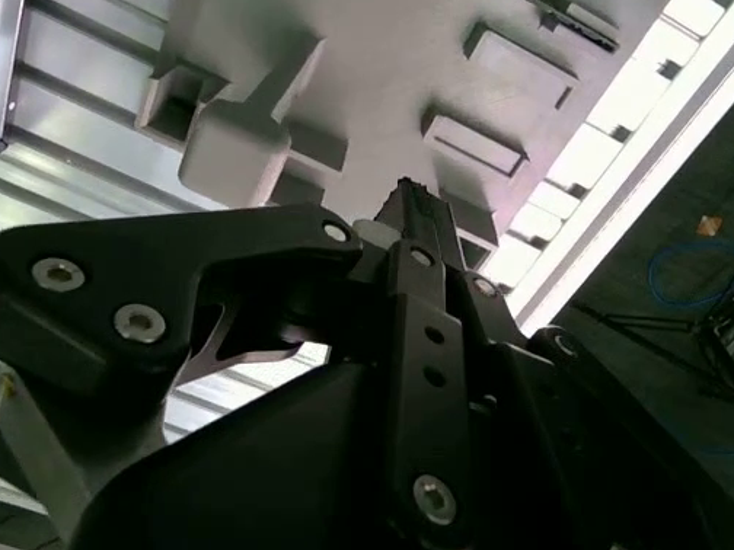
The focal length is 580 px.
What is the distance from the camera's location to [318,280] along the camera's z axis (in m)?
0.115

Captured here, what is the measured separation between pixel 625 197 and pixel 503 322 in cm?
25.5

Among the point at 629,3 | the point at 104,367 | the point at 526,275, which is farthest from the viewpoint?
the point at 526,275

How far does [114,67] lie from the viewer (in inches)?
12.18

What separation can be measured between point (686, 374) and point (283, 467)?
1.616m

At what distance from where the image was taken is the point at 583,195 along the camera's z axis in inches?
13.30

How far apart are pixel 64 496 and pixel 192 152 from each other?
0.418ft

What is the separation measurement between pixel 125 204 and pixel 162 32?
4.34 inches

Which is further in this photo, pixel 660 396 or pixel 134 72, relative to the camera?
pixel 660 396

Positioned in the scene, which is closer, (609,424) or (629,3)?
(609,424)

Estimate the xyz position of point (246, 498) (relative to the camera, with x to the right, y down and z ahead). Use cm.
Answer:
(-1.3, 2.5, 6.5)

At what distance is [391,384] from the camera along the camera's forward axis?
82 millimetres

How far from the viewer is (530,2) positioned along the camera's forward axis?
264 mm

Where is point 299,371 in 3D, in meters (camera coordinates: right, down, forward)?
(-0.050, 0.071, 0.429)

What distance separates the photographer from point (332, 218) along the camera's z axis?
124mm

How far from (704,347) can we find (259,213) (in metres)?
1.366

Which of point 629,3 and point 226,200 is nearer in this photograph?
point 226,200

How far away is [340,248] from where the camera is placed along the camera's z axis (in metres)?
0.118

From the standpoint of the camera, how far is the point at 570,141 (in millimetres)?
317

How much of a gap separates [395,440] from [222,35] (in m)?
0.273

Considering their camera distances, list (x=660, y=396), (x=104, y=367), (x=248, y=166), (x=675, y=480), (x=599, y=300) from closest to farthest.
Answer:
(x=104, y=367) < (x=675, y=480) < (x=248, y=166) < (x=599, y=300) < (x=660, y=396)

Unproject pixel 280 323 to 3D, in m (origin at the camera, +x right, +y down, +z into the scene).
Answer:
(-0.017, 0.010, 0.118)

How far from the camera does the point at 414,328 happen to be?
0.096m
